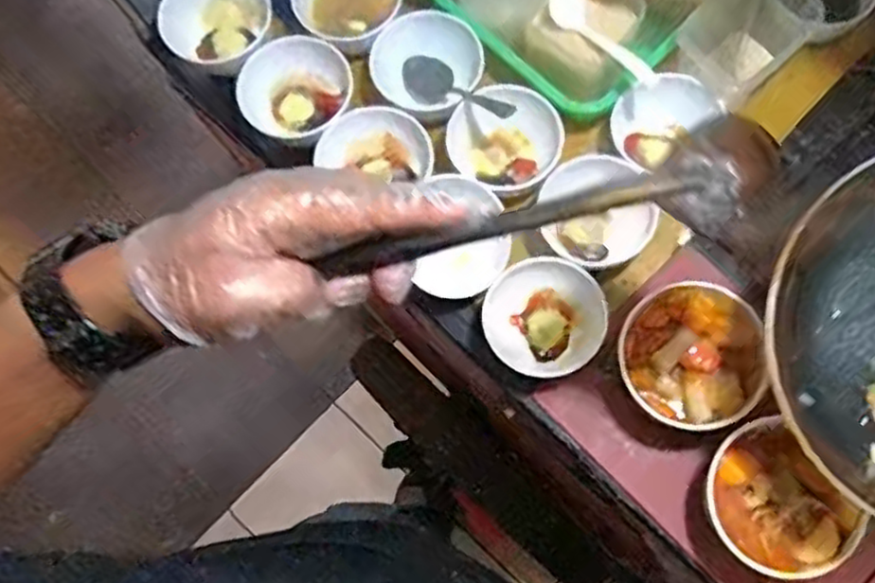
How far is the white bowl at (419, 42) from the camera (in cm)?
62.0
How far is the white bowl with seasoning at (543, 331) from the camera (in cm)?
56.6
